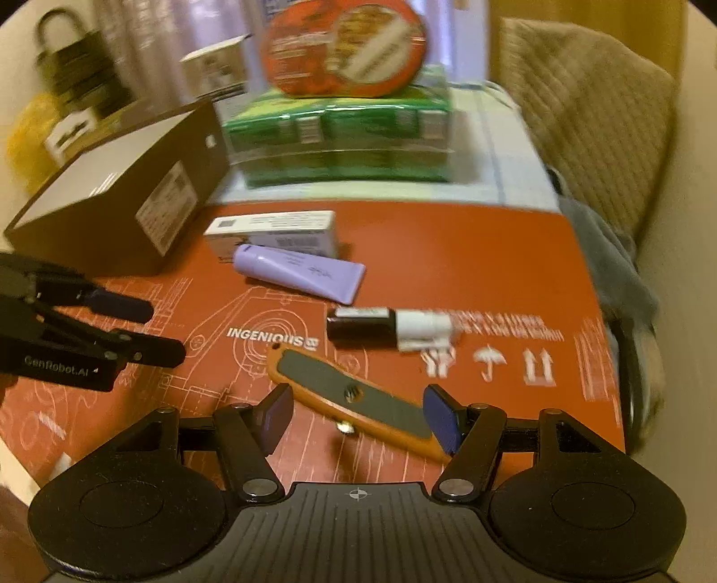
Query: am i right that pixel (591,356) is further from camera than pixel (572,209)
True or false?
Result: false
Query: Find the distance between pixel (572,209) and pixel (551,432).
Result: About 59.6 centimeters, straight-line.
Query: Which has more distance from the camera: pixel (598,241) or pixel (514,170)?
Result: That would be pixel (598,241).
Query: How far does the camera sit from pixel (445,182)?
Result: I'd say 35.6 centimeters.
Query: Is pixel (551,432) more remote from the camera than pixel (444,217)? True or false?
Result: false
